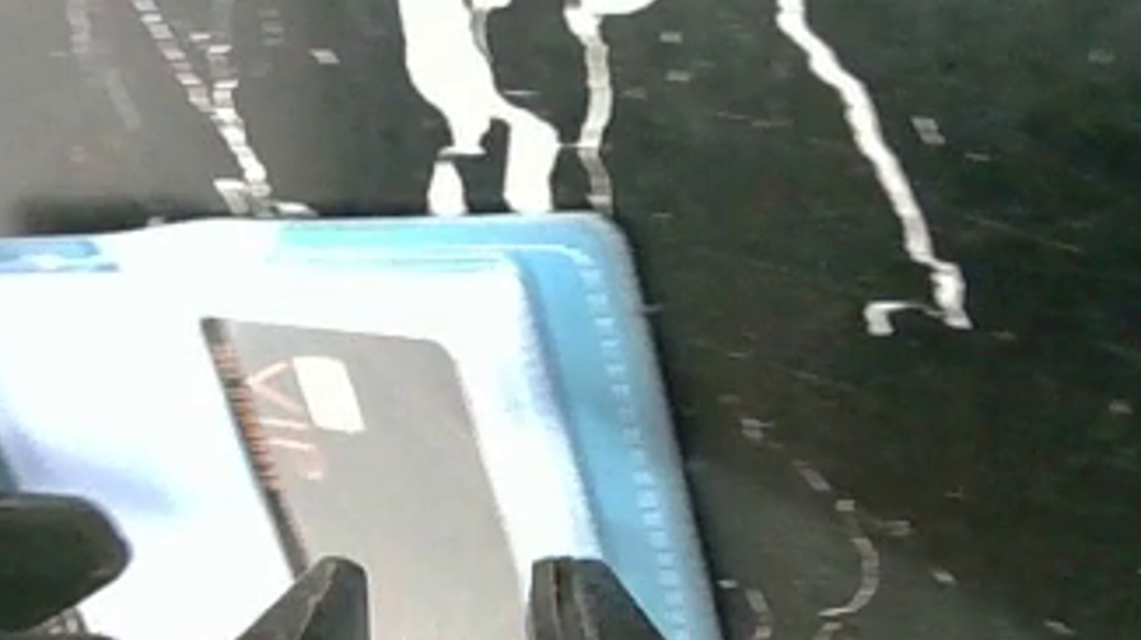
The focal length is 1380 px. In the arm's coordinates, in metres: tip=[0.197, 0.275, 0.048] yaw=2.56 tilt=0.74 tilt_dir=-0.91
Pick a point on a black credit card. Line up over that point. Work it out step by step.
Black credit card: pixel (358, 428)
Going straight down, the gripper lands at: (616, 445)
Gap right in the picture ≈ -0.038 m
Gap up in the picture ≈ -0.014 m
Picture right, in the arm's axes = (cos(yaw), sin(yaw)) = (cos(2.56), sin(2.56)) = (-0.836, 0.549)
Picture up, in the arm's axes = (-sin(yaw), cos(yaw)) = (-0.549, -0.836)
Move = gap right × picture right + gap up × picture up = -0.038 × (-0.836, 0.549) + (-0.014) × (-0.549, -0.836) = (0.039, -0.009) m
New position = tip + move = (0.197, 0.275) + (0.039, -0.009) = (0.236, 0.266) m
Distance to move = √(0.039² + (-0.009)²) = 0.040 m
Lined up already (within 0.02 m)? 0.040 ≥ 0.02, so no
